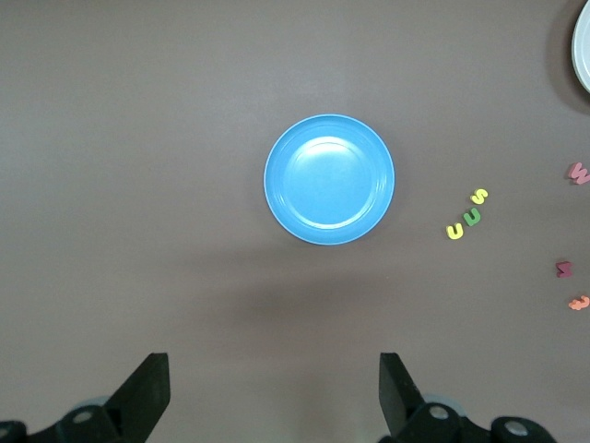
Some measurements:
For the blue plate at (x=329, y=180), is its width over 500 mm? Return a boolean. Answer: false
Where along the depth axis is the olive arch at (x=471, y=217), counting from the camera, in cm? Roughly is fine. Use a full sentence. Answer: Measured from the camera, the olive arch at (x=471, y=217) is 58 cm away.
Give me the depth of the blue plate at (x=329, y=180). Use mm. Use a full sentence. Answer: The blue plate at (x=329, y=180) sits 559 mm from the camera.
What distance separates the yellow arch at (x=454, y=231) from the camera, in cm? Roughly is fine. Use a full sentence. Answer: Looking through the camera, the yellow arch at (x=454, y=231) is about 58 cm away.
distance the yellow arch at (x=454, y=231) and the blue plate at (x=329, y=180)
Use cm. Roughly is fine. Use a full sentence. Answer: Measured point to point, the yellow arch at (x=454, y=231) and the blue plate at (x=329, y=180) are 22 cm apart.
